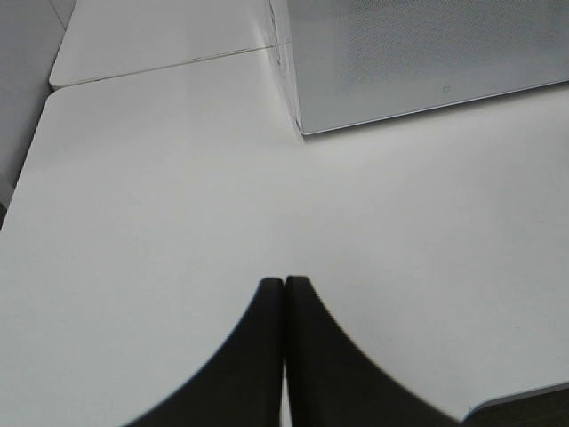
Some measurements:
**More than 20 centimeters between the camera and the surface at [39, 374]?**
Yes.

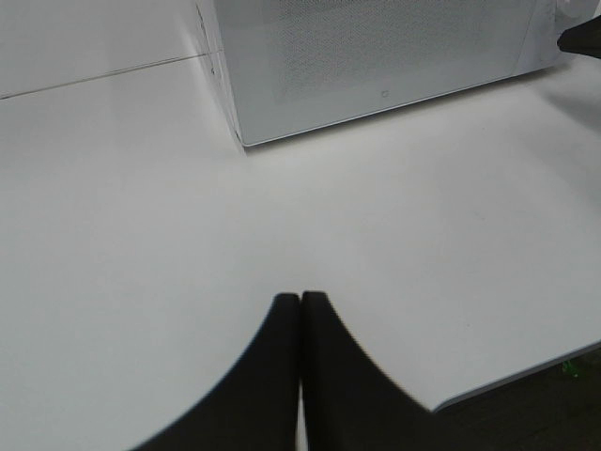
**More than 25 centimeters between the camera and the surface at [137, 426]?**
Yes.

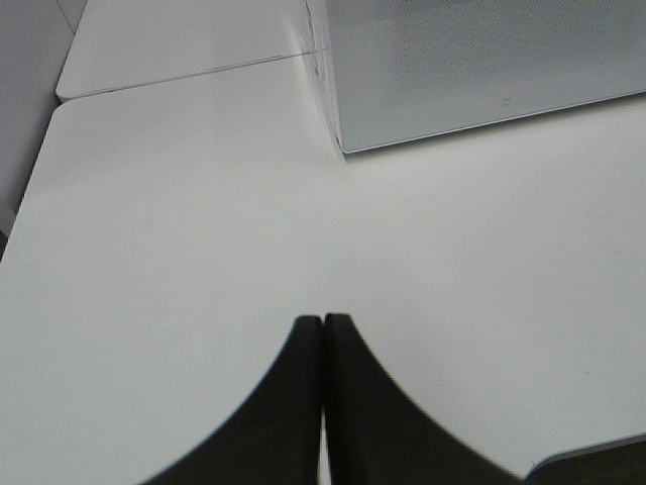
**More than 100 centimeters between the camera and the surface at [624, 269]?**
No.

